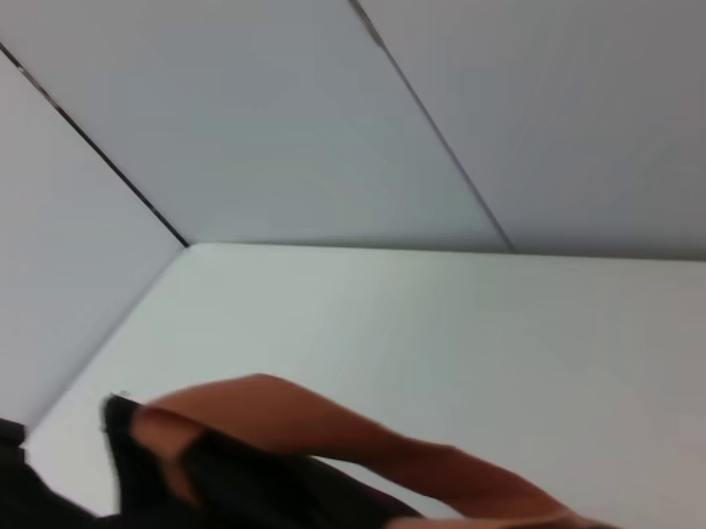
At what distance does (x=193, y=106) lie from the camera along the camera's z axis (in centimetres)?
62.3

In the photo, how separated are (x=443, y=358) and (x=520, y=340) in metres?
0.051

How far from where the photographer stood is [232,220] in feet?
2.456

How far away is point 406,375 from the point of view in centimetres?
52.3

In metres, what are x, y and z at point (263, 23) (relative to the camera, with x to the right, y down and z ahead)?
(-0.050, -0.134, 0.485)

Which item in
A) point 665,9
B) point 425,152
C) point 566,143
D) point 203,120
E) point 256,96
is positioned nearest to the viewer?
point 665,9

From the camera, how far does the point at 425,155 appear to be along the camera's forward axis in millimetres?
500

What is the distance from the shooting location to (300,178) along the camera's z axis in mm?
618

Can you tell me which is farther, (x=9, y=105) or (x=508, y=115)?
(x=9, y=105)

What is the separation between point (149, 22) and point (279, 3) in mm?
133

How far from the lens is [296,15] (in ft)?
1.511

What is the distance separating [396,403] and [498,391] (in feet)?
0.225

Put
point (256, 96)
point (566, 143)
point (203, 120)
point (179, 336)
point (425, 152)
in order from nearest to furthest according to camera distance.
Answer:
point (566, 143) < point (425, 152) < point (256, 96) < point (203, 120) < point (179, 336)

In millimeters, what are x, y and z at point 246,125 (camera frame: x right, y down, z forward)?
(-74, -97, 602)

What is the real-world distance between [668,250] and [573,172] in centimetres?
6.6

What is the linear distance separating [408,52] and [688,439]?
222 mm

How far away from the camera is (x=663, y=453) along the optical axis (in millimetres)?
383

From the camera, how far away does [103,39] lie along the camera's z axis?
2.007 ft

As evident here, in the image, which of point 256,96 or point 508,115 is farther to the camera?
point 256,96

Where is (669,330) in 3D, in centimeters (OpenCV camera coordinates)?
(15.3, 3.2, 42.7)

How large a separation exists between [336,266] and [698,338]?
30.9 cm

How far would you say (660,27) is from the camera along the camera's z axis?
339mm

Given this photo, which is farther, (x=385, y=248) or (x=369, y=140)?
(x=385, y=248)
